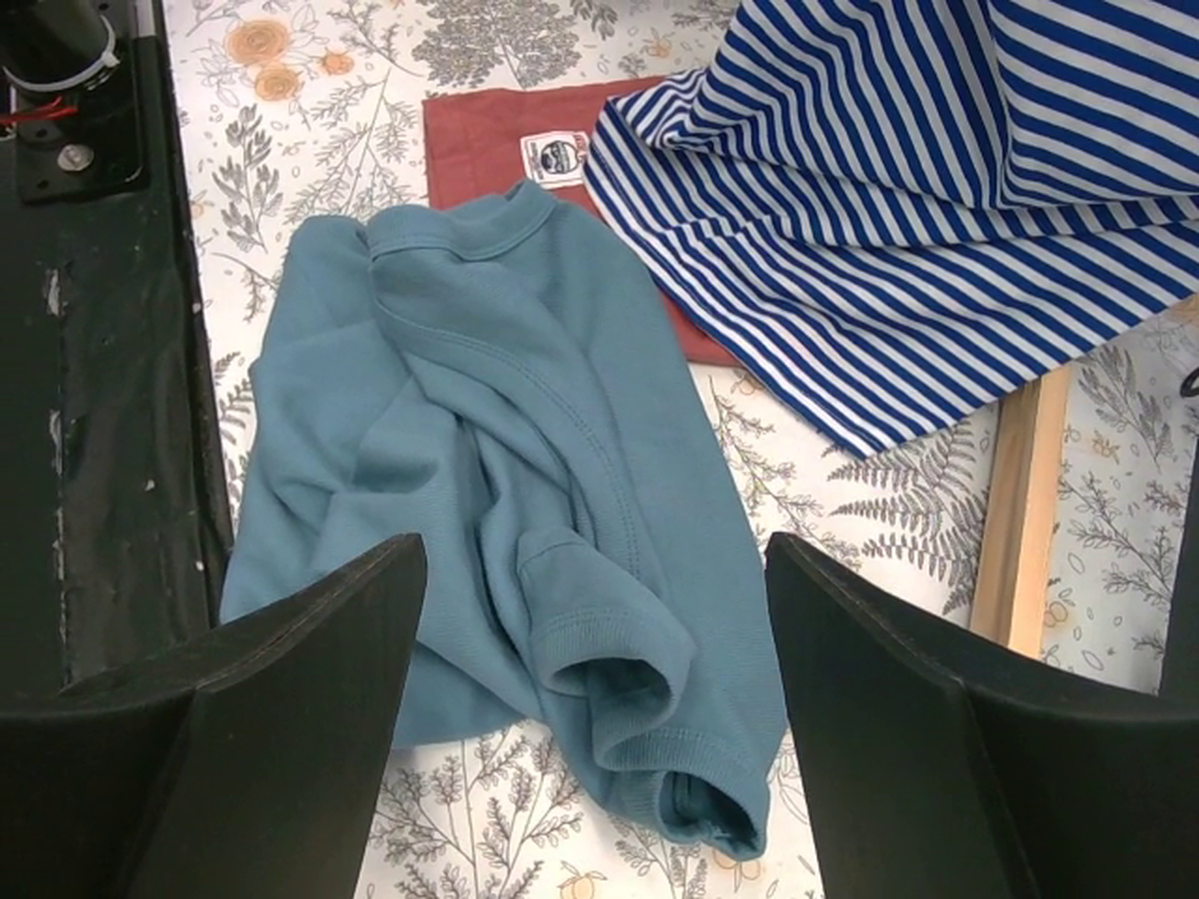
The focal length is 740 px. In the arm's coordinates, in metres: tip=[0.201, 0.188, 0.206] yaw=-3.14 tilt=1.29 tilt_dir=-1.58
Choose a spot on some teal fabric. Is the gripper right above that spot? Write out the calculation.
Teal fabric: at (473, 379)
Spot straight below the gripper: (587, 650)
Error right in the image ≈ -0.054 m
Error up in the image ≈ 0.126 m
Image right, in the arm's axes = (cos(yaw), sin(yaw)) = (cos(-3.14), sin(-3.14)) = (-1.000, -0.002)
Image up, in the arm's axes = (-sin(yaw), cos(yaw)) = (0.002, -1.000)
Move = error right × image right + error up × image up = -0.054 × (-1.000, -0.002) + 0.126 × (0.002, -1.000) = (0.054, -0.126) m
New position = tip + move = (0.201, 0.188) + (0.054, -0.126) = (0.255, 0.062) m
Distance to move = √(0.054² + (-0.126)²) = 0.137 m
Lined up (within 0.02 m)? 0.137 ≥ 0.02, so no
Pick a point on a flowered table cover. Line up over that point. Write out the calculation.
Flowered table cover: at (302, 92)
Spot straight below the gripper: (587, 650)
Error right in the image ≈ -0.180 m
Error up in the image ≈ 0.345 m
Image right, in the arm's axes = (cos(yaw), sin(yaw)) = (cos(-3.14), sin(-3.14)) = (-1.000, -0.002)
Image up, in the arm's axes = (-sin(yaw), cos(yaw)) = (0.002, -1.000)
Move = error right × image right + error up × image up = -0.180 × (-1.000, -0.002) + 0.345 × (0.002, -1.000) = (0.181, -0.345) m
New position = tip + move = (0.201, 0.188) + (0.181, -0.345) = (0.382, -0.157) m
Distance to move = √(0.181² + (-0.345)²) = 0.390 m
Lined up before the move (within 0.02 m)? 0.390 ≥ 0.02, so no
